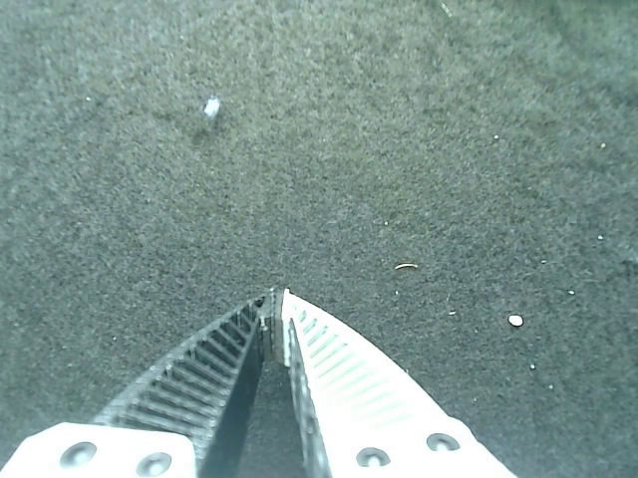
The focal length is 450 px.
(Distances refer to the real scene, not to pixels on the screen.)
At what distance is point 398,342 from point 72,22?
0.445ft

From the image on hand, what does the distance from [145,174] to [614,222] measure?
5.31 inches

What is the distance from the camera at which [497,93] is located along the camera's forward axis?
13.0cm

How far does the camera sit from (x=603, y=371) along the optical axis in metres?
0.126

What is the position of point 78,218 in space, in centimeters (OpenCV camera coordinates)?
(-6.8, -0.4, 13.5)

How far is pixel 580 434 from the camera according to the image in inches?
4.93

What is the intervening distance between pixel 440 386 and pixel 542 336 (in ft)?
0.104

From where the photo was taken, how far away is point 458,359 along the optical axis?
128 millimetres

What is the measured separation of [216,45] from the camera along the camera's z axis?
5.32 inches

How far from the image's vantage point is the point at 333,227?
0.430ft

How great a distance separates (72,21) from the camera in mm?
137

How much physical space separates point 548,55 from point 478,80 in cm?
2.1

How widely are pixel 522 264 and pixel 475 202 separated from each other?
0.071ft

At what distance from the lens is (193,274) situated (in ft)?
0.434

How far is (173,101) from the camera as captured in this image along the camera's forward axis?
13.5 cm

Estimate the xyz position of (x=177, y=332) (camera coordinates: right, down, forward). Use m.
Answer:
(-0.038, 0.029, 0.132)

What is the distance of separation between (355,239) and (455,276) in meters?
0.030

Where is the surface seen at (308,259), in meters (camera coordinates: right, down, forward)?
(0.000, 0.008, 0.131)
